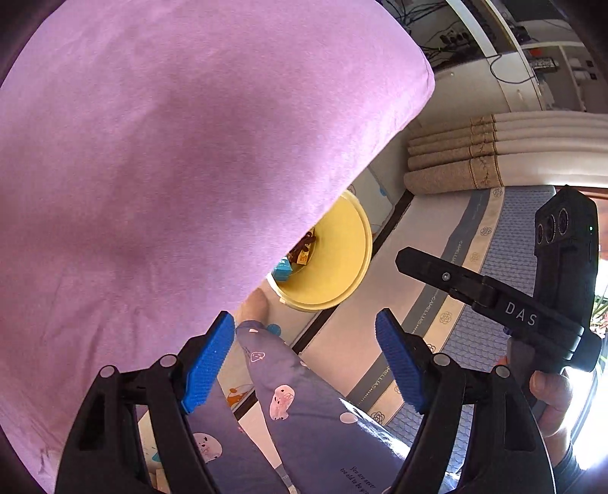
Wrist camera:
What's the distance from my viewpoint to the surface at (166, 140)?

Its depth is about 150 millimetres.

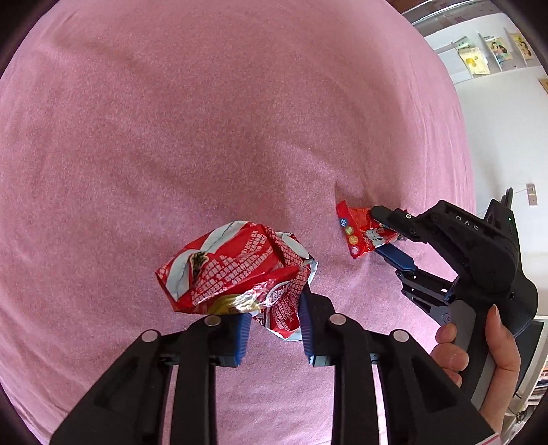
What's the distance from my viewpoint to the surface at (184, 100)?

Its depth is about 132 millimetres.

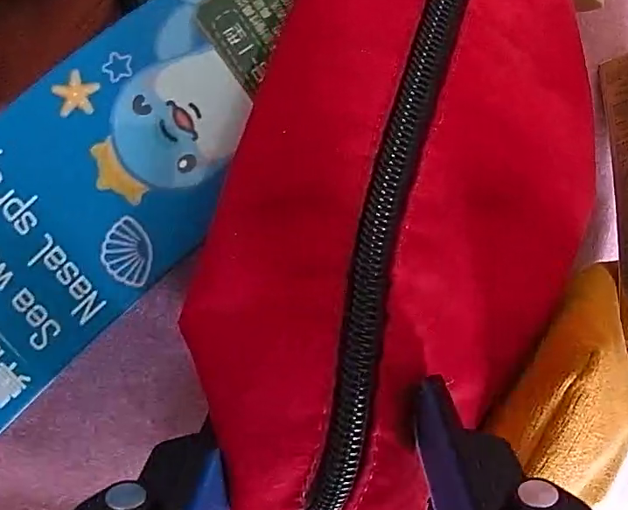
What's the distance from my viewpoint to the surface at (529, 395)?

Its depth is about 127 millimetres.

